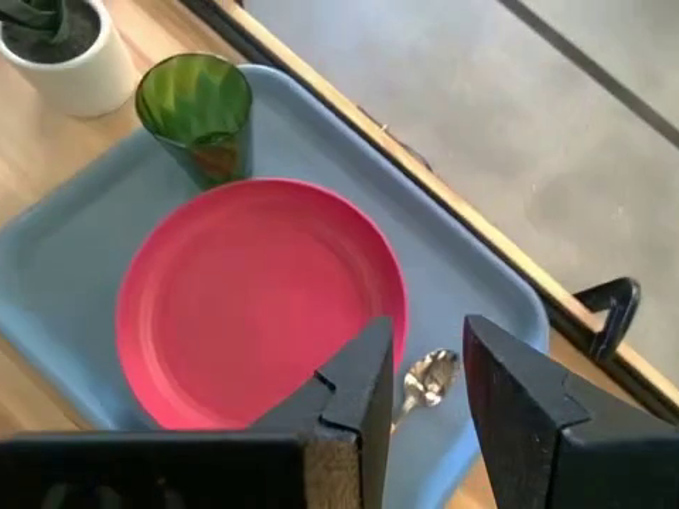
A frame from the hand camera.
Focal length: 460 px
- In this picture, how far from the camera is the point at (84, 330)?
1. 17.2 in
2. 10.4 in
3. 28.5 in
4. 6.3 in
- 1
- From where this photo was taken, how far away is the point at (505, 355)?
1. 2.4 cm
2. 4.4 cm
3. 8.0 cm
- 3
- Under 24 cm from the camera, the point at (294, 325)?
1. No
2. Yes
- 1
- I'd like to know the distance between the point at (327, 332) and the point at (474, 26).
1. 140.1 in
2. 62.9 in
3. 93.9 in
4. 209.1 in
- 2
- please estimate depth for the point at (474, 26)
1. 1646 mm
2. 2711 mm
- 1
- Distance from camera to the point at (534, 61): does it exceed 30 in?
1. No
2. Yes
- 2
